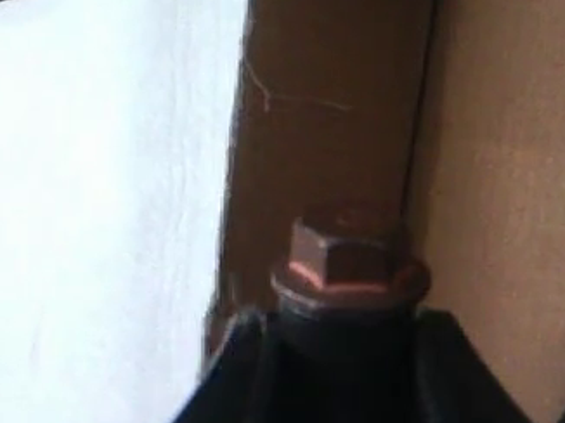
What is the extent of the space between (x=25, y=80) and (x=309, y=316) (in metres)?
0.269

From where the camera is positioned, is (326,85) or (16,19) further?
(16,19)

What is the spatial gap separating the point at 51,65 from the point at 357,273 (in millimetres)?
250

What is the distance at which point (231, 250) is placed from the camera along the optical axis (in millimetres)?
151

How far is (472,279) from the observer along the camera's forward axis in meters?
0.160

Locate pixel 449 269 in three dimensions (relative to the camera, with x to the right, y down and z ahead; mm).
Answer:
(33, 11, 165)

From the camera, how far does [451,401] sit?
0.095 m

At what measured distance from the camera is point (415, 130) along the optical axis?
174 millimetres

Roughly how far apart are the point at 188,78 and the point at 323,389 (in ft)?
0.529

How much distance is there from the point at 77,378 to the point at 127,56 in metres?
0.104

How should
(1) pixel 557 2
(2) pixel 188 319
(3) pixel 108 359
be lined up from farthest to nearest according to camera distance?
1. (3) pixel 108 359
2. (2) pixel 188 319
3. (1) pixel 557 2

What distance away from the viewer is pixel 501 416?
9.1 cm

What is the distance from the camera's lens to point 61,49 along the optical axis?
316mm

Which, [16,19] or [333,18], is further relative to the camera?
[16,19]

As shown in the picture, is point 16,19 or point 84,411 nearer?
point 84,411

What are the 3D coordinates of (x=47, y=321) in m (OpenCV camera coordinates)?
(-0.080, 0.037, 0.302)

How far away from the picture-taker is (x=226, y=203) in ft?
0.492

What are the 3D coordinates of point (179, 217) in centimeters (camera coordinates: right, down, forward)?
(-2.9, 0.2, 24.5)

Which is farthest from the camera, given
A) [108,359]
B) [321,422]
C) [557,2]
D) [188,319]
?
[108,359]

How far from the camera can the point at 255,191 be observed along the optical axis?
6.00 inches

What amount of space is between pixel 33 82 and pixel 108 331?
114 millimetres

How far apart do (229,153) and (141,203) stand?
0.386ft

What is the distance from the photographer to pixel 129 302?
10.31 inches
